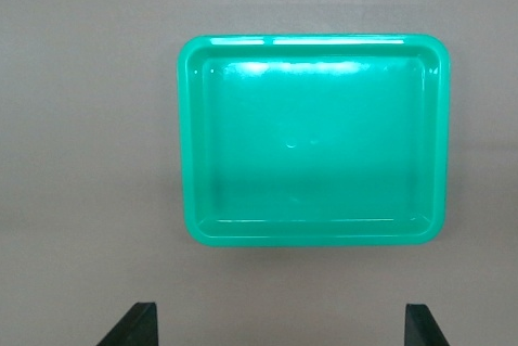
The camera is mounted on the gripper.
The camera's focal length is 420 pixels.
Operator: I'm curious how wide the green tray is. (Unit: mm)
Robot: 331 mm
